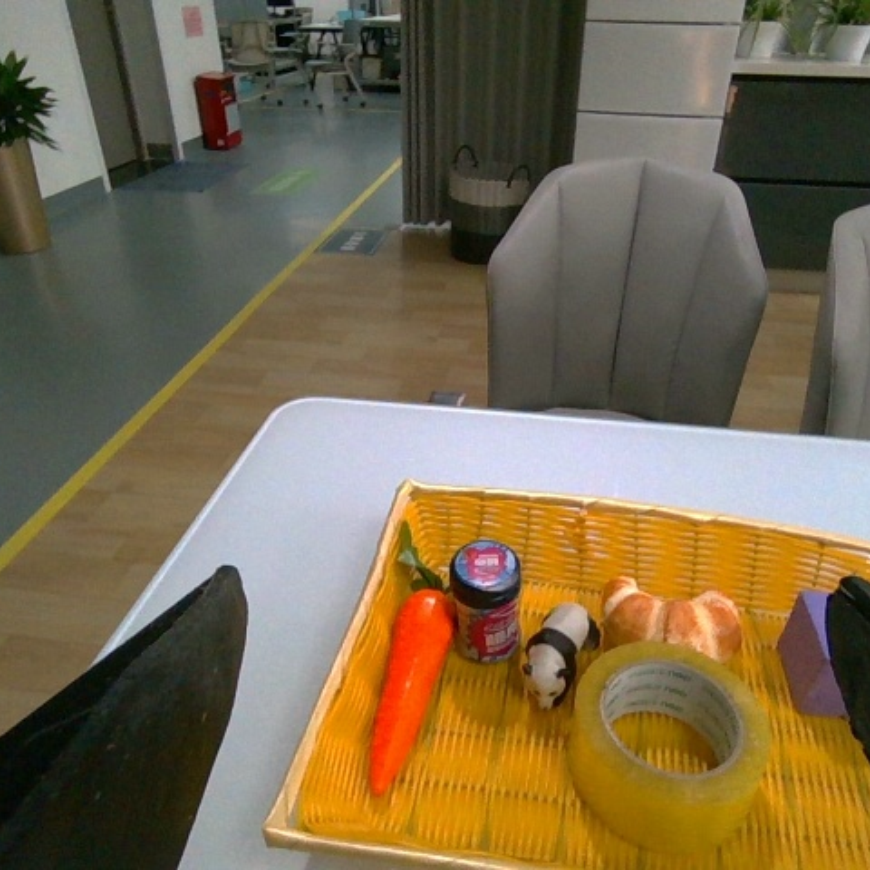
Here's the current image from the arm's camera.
**Question:** With x increasing rightward, is the step dx from the tape to the image centre positive? Return JSON.
**Answer:** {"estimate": "no"}

**Question:** To approach the tape, should a gripper at the image's centre head right or left in the picture? Return JSON.
**Answer:** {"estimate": "right"}

